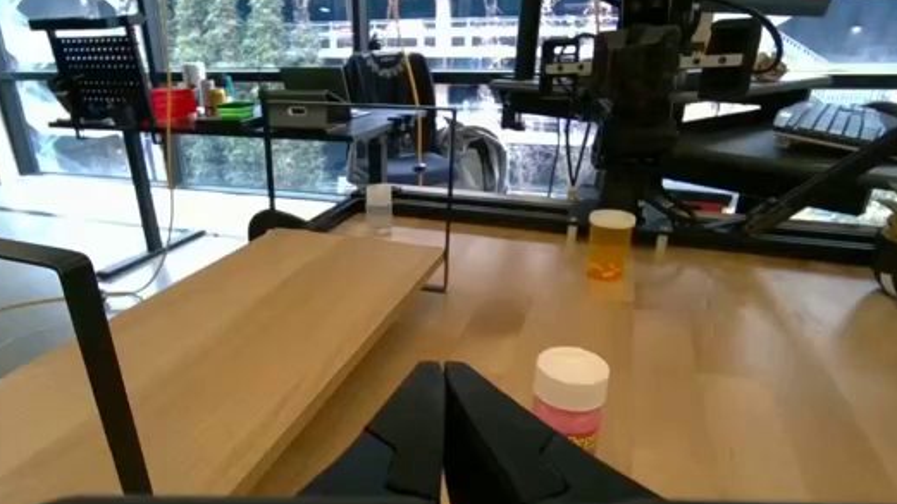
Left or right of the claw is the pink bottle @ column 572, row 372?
right
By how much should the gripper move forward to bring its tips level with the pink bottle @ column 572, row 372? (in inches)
6.7
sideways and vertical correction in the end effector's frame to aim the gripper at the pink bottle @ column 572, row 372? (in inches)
3.4 right; 3.4 down
